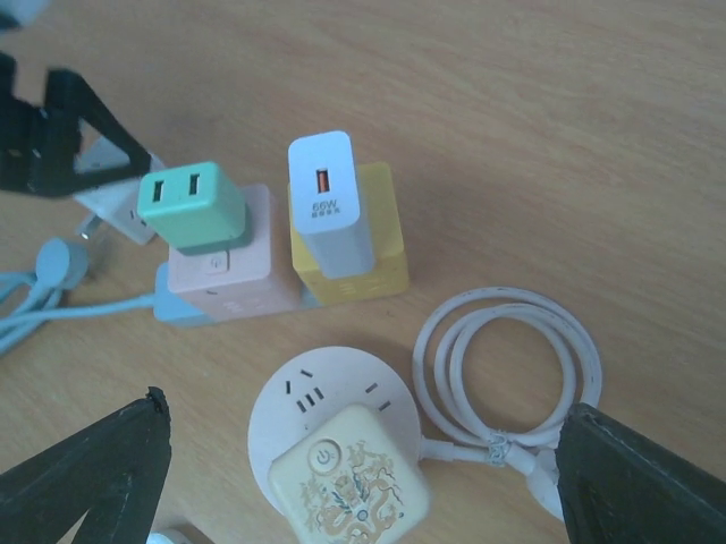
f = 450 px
Q: When the green adapter located at (195, 209) is moved to the white plug adapter located at (326, 380), does it go right or left in the photo?
A: Right
Q: To get the white plug adapter located at (326, 380) to the yellow block located at (387, 280), which way does it have to go in the frame: down or up?
A: Up
Q: Given the yellow block located at (387, 280), is the green adapter located at (195, 209) left or right of it in the image?
A: Left
Q: Should the white plug adapter located at (326, 380) go down or up in the frame in order to reach the green adapter located at (195, 209)?
A: Up
